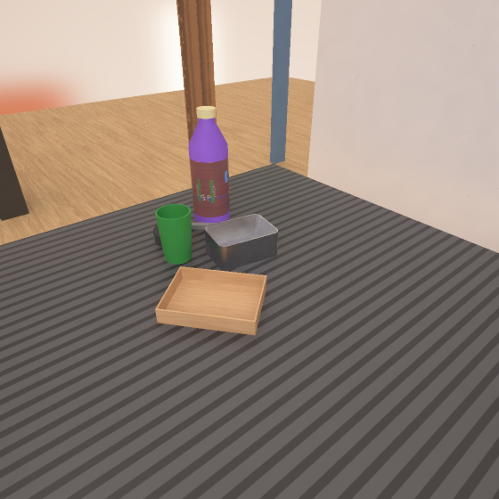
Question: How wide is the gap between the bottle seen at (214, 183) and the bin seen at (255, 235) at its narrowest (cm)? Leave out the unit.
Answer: 6.5

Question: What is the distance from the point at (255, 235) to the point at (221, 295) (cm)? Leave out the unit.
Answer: 16.5

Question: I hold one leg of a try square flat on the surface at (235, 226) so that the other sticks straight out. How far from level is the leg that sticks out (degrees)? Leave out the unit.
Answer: 0

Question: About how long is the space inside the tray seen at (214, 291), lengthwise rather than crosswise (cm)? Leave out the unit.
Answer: 11.8

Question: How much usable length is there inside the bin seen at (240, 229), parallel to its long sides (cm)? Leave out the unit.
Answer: 9.4

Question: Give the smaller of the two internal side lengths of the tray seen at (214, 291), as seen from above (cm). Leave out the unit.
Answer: 8.8

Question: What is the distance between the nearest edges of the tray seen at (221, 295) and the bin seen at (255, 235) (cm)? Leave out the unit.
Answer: 3.0

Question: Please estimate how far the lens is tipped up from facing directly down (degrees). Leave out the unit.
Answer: 58

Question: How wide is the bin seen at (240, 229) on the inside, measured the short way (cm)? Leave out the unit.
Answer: 6.7

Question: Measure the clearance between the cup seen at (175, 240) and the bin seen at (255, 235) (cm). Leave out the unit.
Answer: 2.0

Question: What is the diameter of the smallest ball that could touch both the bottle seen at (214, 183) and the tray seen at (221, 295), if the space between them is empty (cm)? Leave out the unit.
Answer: 16.1

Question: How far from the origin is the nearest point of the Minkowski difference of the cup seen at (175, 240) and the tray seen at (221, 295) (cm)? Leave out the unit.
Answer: 3.7

